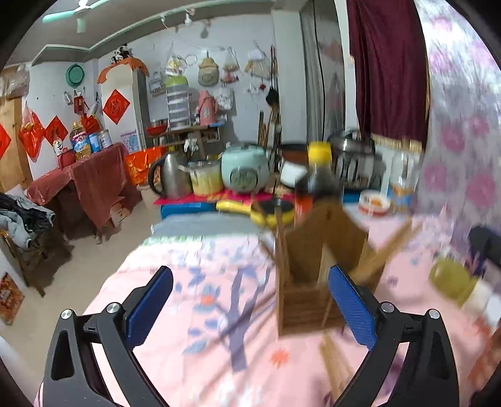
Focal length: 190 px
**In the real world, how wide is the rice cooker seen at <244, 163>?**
20.6cm.

